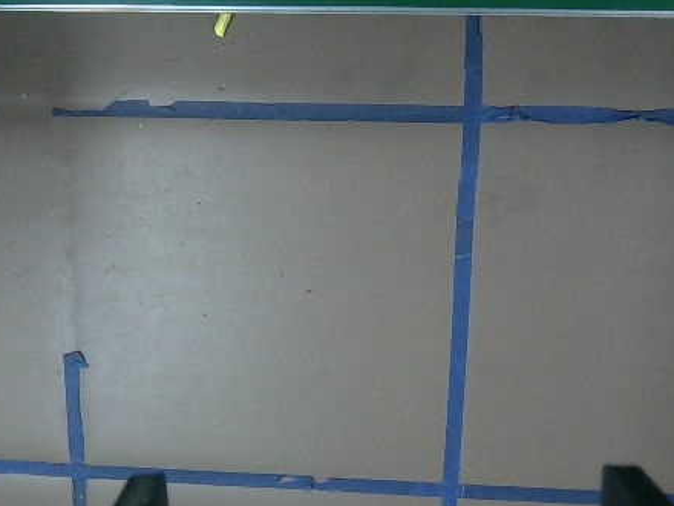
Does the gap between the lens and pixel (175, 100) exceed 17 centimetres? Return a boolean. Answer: True
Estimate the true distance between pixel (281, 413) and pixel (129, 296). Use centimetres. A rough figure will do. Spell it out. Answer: Twelve centimetres.
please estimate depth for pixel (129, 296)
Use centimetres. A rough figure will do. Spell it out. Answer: Forty-five centimetres.
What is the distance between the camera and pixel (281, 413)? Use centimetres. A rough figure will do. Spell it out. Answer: Forty-six centimetres.
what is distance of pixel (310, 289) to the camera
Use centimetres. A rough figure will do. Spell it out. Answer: Forty-four centimetres.
